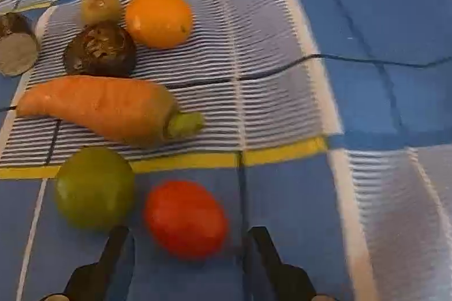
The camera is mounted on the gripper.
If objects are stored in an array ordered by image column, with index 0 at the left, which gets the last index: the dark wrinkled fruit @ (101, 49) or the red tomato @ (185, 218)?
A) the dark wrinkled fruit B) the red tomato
B

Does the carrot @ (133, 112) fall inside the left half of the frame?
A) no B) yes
B

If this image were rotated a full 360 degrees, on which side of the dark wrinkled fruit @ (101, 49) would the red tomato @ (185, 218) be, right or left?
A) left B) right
B

